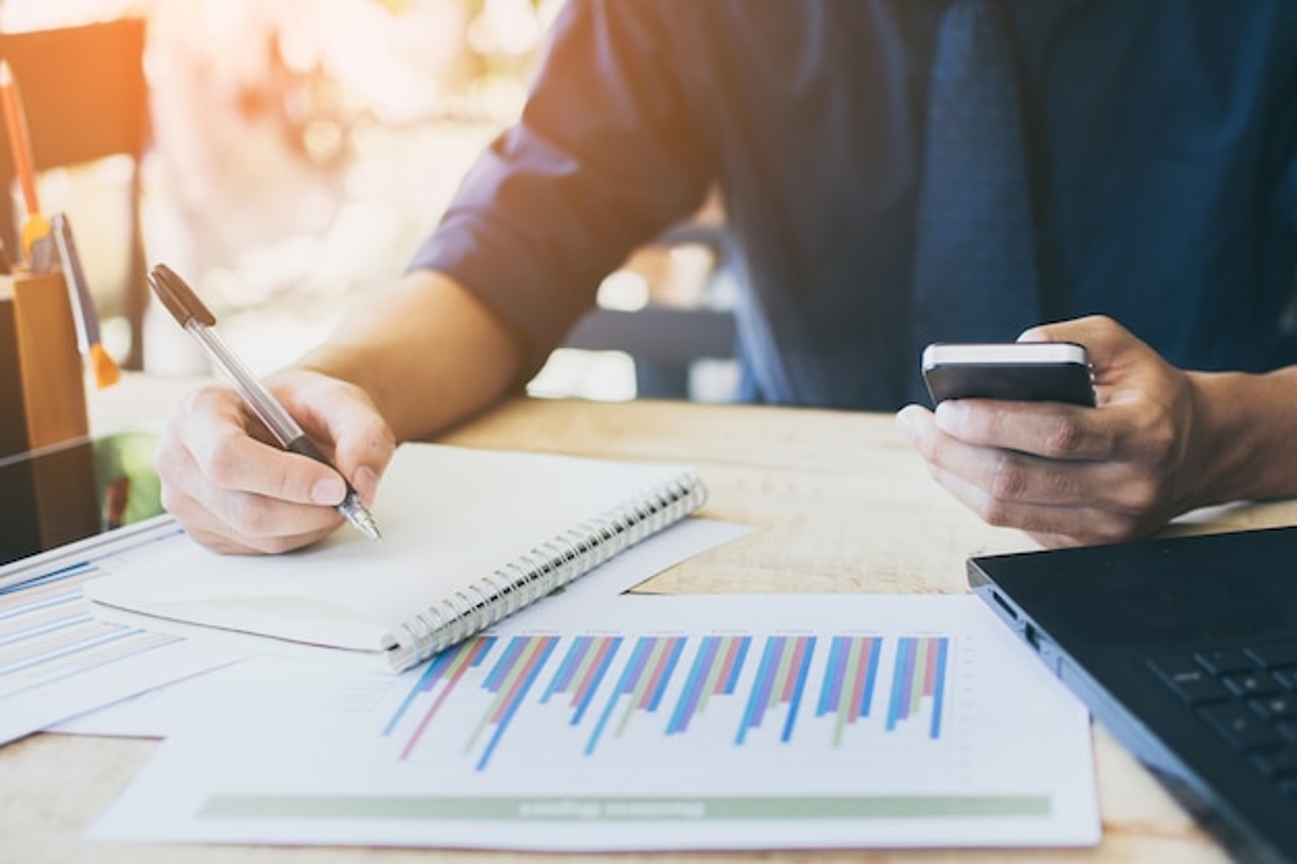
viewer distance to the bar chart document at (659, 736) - 0.593 metres
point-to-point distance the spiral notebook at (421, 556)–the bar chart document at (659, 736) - 0.138 metres
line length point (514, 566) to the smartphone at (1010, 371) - 0.176 metres
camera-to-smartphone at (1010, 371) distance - 0.663 metres
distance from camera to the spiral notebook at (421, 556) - 0.694 metres
